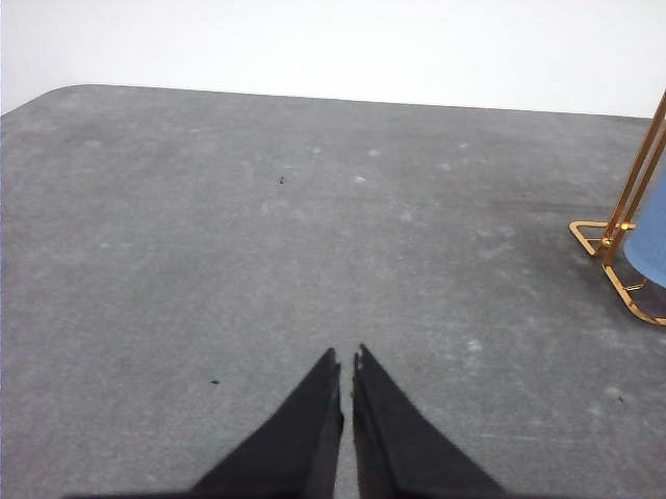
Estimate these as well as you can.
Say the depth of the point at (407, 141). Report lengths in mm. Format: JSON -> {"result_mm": 568}
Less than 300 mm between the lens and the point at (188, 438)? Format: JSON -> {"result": true}
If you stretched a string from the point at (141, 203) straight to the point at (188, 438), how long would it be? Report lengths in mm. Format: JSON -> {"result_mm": 245}
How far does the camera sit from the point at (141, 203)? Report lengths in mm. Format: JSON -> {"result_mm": 407}
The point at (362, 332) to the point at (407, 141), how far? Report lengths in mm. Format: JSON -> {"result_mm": 336}
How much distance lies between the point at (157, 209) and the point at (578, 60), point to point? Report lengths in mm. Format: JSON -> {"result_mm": 589}
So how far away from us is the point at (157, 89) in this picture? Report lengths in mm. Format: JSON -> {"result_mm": 687}
